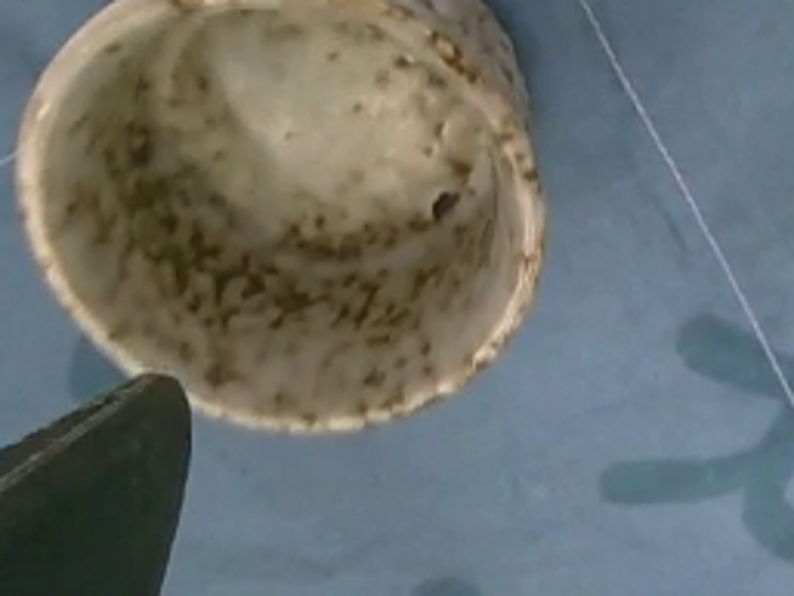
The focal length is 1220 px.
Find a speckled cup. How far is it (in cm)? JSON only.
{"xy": [285, 189], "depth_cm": 20.2}
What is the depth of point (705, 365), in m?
0.222
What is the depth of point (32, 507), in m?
0.104
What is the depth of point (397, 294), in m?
0.203
